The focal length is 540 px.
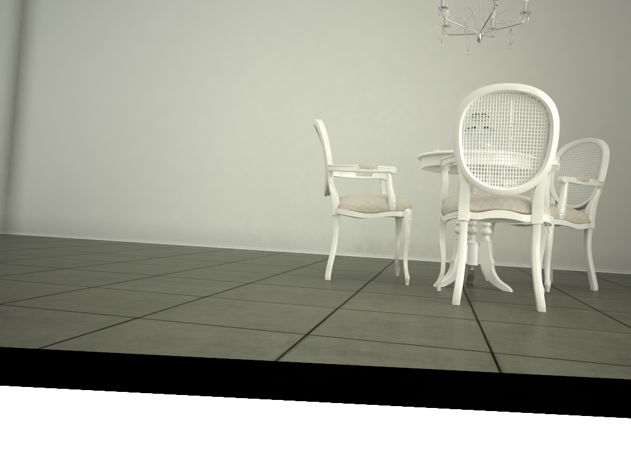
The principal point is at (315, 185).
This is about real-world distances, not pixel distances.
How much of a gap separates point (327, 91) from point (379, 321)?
4.36 meters

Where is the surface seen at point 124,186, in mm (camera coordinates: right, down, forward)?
(-2328, 7, 6619)

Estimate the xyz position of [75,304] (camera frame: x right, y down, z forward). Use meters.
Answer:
(-0.94, 0.47, 2.13)

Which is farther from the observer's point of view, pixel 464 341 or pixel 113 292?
pixel 113 292

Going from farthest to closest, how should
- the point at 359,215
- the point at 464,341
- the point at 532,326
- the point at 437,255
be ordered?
1. the point at 437,255
2. the point at 359,215
3. the point at 532,326
4. the point at 464,341

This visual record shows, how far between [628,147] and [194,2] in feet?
16.7

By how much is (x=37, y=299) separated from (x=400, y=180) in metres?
4.26

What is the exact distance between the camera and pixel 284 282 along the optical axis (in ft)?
10.5

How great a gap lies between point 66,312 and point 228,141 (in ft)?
14.8

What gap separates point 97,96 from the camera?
679cm

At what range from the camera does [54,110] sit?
22.7ft

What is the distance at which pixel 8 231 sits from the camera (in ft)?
22.7

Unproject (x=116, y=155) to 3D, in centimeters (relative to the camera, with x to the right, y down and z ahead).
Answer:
(-244, -36, 667)

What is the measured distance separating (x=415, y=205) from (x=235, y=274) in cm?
285

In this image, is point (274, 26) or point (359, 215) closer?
point (359, 215)

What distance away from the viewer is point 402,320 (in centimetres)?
214

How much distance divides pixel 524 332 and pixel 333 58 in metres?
4.64

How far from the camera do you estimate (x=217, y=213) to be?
633cm

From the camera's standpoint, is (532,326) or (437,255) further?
(437,255)

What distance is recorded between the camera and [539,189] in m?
2.60

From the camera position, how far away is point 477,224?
570 centimetres

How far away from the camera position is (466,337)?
1.88 meters

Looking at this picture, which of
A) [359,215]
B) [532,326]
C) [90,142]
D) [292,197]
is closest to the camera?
[532,326]
